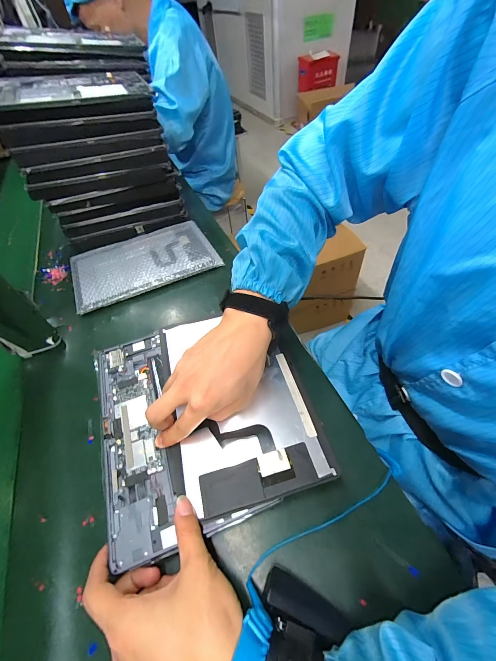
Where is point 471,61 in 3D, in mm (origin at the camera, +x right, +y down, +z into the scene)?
(159, -192, 198)

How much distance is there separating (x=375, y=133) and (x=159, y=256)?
415mm

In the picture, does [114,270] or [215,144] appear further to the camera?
[215,144]

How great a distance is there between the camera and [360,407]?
45.3 centimetres

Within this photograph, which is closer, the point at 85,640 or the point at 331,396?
the point at 85,640

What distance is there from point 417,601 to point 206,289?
1.535 feet

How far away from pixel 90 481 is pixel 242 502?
0.185 metres

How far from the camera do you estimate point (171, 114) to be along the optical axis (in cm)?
82.5

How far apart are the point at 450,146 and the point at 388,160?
56 mm

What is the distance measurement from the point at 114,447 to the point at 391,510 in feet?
0.990

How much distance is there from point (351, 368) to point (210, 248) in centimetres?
35.4

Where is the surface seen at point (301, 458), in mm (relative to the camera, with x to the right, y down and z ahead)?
(56, 134, 291)

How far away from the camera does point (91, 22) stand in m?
0.848

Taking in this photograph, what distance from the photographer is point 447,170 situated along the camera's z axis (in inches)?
9.03

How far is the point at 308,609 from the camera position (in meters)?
0.228

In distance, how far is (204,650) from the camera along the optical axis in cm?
18.3

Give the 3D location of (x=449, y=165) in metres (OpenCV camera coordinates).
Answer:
(0.164, -0.134, 0.226)

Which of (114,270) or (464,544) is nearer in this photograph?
(464,544)

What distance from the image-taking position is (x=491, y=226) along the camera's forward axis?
0.201 meters

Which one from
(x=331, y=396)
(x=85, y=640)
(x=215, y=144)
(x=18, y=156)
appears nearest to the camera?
(x=85, y=640)

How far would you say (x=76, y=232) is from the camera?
23.24 inches

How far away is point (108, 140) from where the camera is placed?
1.602 ft

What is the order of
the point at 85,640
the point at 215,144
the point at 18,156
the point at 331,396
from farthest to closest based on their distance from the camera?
the point at 215,144, the point at 18,156, the point at 331,396, the point at 85,640
